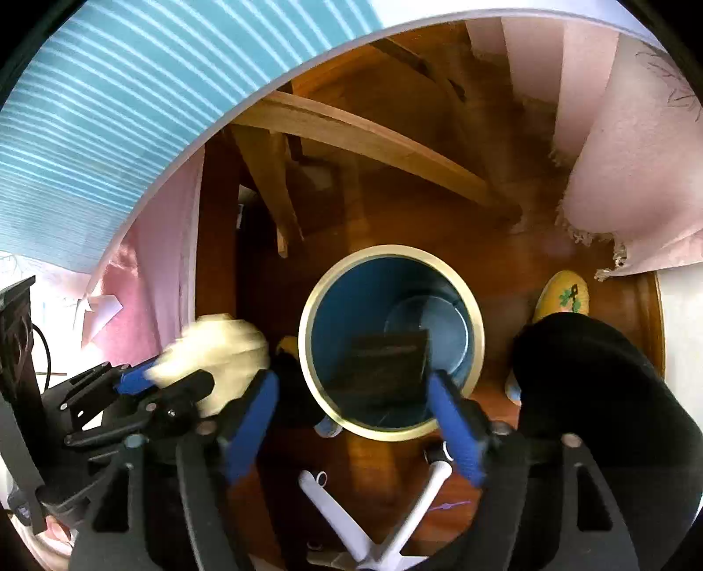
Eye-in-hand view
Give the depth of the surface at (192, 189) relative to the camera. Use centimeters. 49.1
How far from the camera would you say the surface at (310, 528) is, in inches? 24.5
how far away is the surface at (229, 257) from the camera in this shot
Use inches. 23.2
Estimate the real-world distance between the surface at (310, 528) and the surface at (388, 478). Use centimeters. 37.5
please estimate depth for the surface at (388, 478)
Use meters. 0.541
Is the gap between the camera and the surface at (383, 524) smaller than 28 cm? no
